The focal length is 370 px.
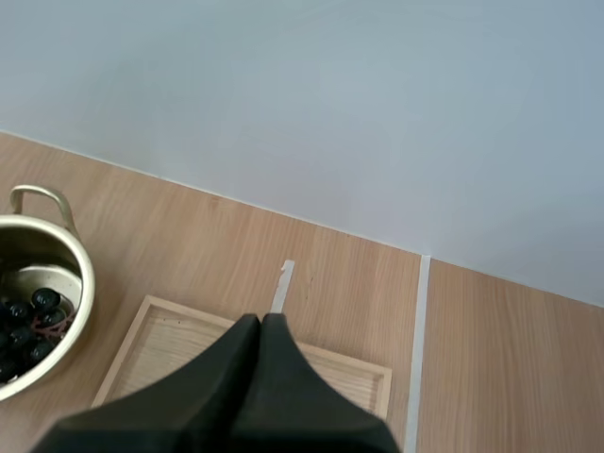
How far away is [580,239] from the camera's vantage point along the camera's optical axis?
14.48 inches

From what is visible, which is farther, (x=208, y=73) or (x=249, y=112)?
(x=249, y=112)

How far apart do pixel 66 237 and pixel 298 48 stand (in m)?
0.263

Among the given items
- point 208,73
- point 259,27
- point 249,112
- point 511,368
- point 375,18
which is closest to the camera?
point 375,18

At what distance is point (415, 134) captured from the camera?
30.4cm

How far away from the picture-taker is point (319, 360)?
14.83 inches

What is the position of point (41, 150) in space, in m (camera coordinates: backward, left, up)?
(-0.454, 0.331, 0.100)

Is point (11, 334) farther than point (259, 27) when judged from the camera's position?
Yes

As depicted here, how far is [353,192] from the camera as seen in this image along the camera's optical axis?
39.2 centimetres

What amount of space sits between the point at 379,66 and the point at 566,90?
0.124 meters

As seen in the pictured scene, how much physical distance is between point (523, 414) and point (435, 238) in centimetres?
21.1

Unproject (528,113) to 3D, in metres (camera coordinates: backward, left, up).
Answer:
(-0.261, -0.161, 0.084)

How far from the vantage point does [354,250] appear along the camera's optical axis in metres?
0.455

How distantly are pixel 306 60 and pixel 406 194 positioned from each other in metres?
0.172

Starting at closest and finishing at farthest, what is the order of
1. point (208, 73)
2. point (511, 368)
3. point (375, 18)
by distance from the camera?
point (375, 18), point (208, 73), point (511, 368)

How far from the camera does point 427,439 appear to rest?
0.366 meters

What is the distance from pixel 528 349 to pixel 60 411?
0.496 metres

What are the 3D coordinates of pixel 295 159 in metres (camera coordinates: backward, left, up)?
(-0.368, 0.009, 0.072)

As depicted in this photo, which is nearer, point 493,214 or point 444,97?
point 444,97

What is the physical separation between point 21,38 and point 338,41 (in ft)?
0.919

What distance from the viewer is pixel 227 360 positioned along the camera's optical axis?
0.080 metres

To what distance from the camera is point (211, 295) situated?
0.403 metres

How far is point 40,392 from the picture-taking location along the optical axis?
336mm
